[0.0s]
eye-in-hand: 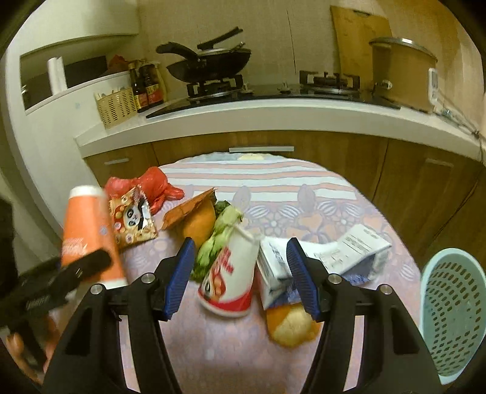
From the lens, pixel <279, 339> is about 0.121 meters away.
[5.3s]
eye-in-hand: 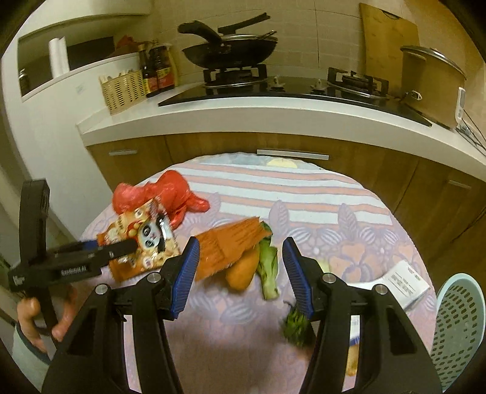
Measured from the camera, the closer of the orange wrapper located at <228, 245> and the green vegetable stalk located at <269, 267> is the orange wrapper.
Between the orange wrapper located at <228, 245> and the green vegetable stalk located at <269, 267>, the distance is 0.057 meters.
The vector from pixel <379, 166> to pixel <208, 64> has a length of 0.531 meters.
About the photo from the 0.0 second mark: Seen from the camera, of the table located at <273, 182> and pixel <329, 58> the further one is pixel <329, 58>.
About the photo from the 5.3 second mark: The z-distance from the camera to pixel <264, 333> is 0.147 meters.
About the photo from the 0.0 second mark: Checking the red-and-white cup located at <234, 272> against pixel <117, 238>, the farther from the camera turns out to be pixel <117, 238>.
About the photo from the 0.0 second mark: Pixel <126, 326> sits 0.144 meters from the camera.
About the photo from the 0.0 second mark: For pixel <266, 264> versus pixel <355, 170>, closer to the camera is pixel <266, 264>.
